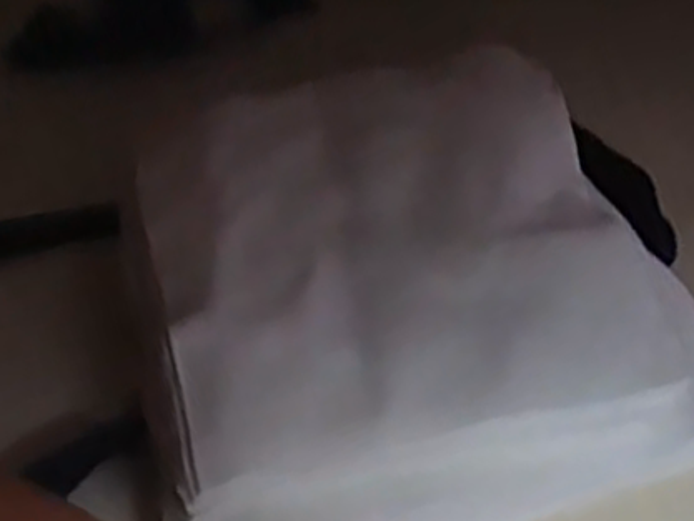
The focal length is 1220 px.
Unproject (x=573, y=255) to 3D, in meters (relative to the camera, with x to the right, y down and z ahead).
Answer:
(0.070, -0.002, 0.371)

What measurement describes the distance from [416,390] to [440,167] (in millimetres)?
100

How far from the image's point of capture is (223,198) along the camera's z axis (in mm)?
405

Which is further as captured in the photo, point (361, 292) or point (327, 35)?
point (327, 35)

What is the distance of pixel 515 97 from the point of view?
0.435 meters

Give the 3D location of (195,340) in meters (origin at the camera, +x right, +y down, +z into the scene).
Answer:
(-0.043, 0.023, 0.350)

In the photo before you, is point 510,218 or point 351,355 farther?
point 510,218

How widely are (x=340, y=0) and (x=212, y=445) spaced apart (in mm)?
375

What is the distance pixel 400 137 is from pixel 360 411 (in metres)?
0.124

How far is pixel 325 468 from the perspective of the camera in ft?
1.083

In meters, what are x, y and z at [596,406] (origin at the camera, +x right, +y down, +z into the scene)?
(0.070, 0.041, 0.335)

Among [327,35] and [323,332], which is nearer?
[323,332]

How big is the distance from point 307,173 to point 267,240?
0.040 metres

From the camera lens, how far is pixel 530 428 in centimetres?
33.4

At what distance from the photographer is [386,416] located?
0.333 m

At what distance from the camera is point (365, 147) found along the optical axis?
42.4 centimetres

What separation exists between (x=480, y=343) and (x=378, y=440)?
0.147ft

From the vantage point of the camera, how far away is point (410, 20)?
675 millimetres

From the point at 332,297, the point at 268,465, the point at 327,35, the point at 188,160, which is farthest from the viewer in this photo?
the point at 327,35

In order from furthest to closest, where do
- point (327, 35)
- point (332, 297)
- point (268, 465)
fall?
point (327, 35) → point (332, 297) → point (268, 465)

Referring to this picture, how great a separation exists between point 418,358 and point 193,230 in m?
0.091

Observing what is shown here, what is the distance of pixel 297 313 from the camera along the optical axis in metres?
0.362

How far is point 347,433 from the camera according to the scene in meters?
0.330
